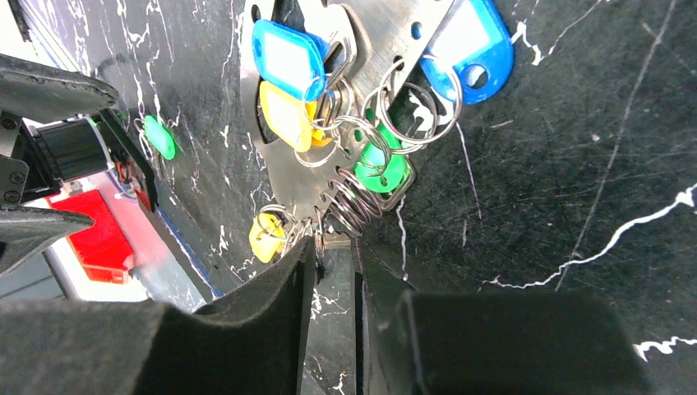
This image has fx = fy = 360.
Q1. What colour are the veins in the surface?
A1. The veins are white.

Q2. How far is the point at 472,49 from where the picture was taken? Use cm. Just the number.
A2. 8.8

Q3. Which is at a greater distance from the camera, the point at 267,18 or the point at 397,49?
A3. point at 267,18

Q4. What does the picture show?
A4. A dark gripper is over a black, white-veined surface holding a flat metal piece and colourful plastic tags on metal rings.

Q5. How far does the camera sit from the point at 53,282? Use cm. Just the number.
A5. 206.0

Q6. How far back from the lens is the point at 382,169? Use cm. Just the number.
A6. 12.4

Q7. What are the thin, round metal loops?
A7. Key rings.

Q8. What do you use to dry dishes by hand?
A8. A tea towel.

